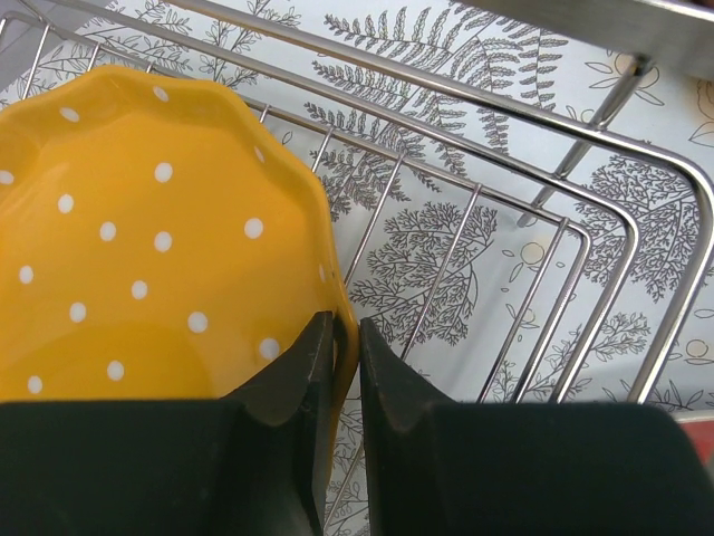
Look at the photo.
> How far away does the spot at x=711, y=410 sit from the point where this was shot (inches)?
6.2 inches.
> What distance separates the spot at x=656, y=198 from the camera (inches)?
6.6 inches.
> closest to cam between the spot at x=259, y=403 and the spot at x=98, y=130?
The spot at x=259, y=403.
